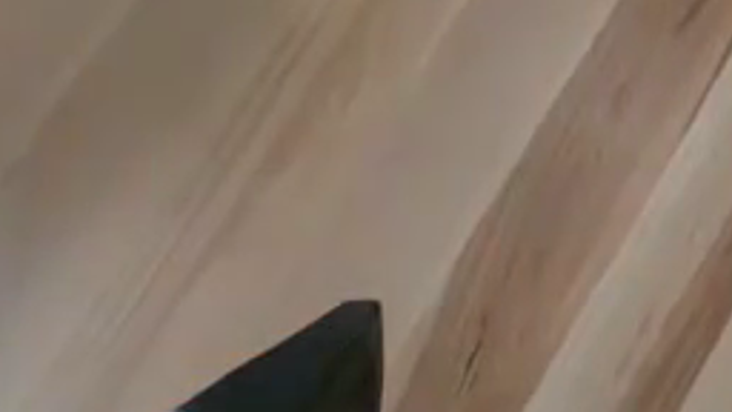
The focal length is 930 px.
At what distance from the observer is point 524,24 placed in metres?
0.309

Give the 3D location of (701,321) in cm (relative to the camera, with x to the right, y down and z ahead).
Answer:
(11.1, 3.8, 29.3)

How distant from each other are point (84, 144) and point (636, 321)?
18.5cm

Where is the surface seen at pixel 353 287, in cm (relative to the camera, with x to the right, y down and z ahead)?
(-0.3, 2.6, 29.8)

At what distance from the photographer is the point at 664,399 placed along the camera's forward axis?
11.39 inches

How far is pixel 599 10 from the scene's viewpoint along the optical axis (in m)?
0.309

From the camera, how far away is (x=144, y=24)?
31.3 centimetres

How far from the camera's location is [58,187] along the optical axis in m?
0.305

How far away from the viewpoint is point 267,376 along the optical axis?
3.36 inches

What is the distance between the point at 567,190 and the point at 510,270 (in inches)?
1.29

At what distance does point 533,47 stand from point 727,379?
127 millimetres

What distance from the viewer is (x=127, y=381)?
296mm

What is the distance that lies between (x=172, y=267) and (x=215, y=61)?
68mm

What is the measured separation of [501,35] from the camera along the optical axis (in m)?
0.309

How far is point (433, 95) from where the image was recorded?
0.306 m

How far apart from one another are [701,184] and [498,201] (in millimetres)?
69

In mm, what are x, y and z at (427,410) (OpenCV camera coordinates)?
(20, 64, 292)

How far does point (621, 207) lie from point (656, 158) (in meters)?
0.021
